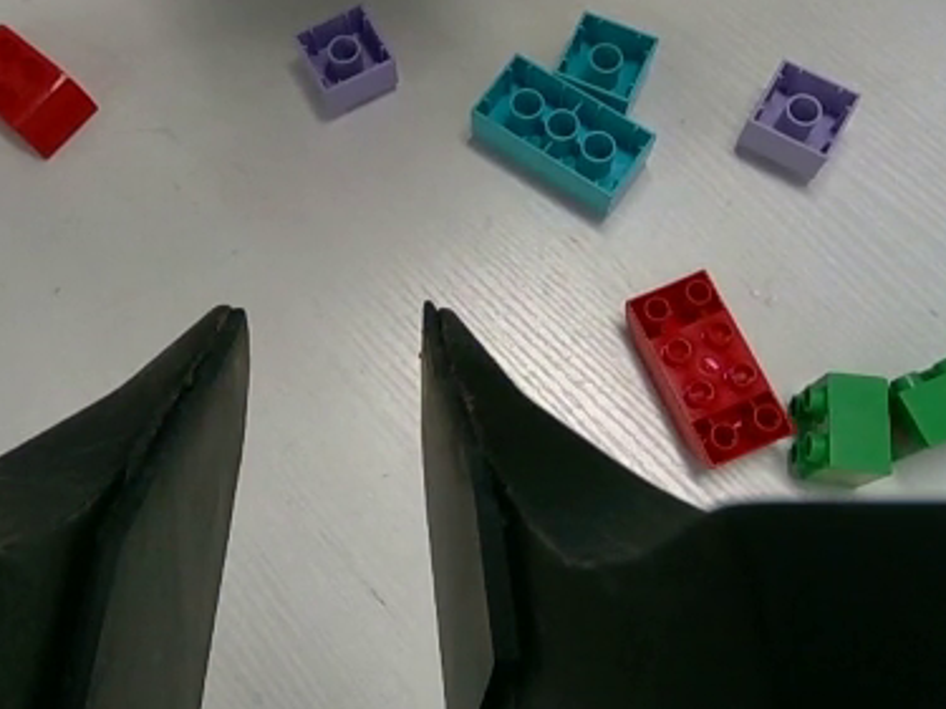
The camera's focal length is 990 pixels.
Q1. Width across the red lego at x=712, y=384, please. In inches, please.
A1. About 1.4 in, judging by the image.

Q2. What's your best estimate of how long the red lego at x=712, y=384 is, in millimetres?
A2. Somewhere around 62 mm.

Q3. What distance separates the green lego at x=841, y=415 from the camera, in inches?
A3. 12.5 in.

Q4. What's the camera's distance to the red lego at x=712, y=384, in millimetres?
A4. About 338 mm.

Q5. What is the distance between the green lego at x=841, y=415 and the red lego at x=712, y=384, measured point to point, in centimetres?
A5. It's about 4.1 cm.

